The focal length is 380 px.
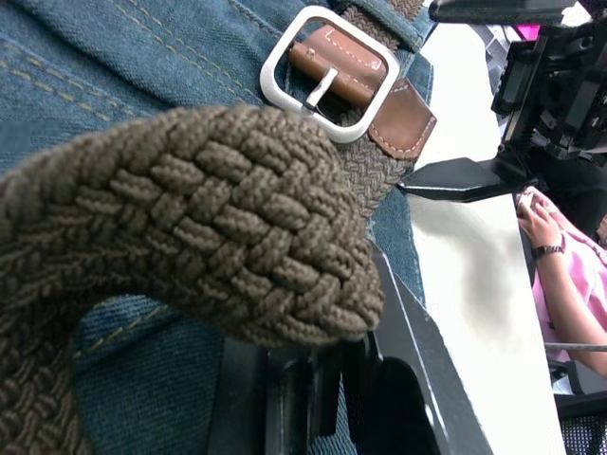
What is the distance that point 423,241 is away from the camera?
170mm

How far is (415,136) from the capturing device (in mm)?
164

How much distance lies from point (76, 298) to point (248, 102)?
88 millimetres

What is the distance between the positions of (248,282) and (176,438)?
0.164ft

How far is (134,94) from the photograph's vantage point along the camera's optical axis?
100 mm

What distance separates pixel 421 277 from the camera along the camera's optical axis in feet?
0.515

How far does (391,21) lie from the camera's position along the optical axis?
184mm

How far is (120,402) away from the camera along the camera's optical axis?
0.249ft

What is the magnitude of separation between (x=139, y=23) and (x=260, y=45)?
4.5cm

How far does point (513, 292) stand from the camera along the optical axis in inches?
8.07

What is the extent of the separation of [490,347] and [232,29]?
0.169 m

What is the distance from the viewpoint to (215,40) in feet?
0.410

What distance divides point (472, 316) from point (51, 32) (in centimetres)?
18.2

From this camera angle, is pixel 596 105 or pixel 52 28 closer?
pixel 52 28

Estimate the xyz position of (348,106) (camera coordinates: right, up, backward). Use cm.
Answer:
(1.8, 4.6, -14.5)

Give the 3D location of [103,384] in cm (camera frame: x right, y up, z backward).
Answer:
(-4.0, -3.2, -7.6)

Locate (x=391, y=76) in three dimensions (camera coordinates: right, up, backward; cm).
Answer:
(3.5, 5.7, -14.3)

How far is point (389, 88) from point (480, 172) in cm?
8.4

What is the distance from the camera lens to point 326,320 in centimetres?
5.4

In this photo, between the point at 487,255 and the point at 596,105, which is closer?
the point at 596,105

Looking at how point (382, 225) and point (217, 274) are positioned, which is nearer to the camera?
point (217, 274)

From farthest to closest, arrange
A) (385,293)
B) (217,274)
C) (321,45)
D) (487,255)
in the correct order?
1. (487,255)
2. (321,45)
3. (385,293)
4. (217,274)

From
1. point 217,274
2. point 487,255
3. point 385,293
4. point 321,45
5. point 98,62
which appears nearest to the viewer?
point 217,274
